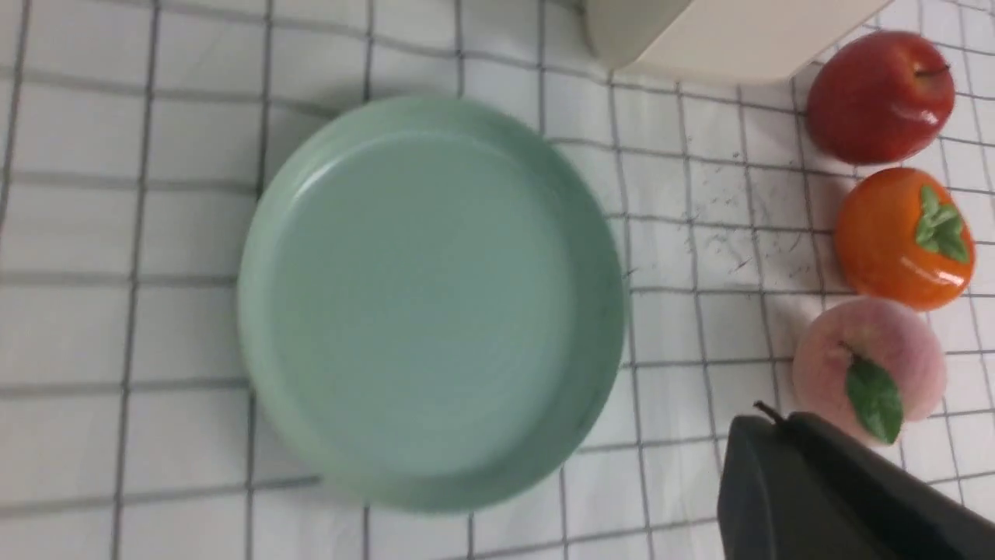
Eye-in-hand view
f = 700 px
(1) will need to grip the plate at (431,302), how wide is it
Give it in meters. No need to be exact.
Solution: 0.18 meters
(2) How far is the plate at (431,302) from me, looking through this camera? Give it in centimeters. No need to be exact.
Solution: 33 centimeters
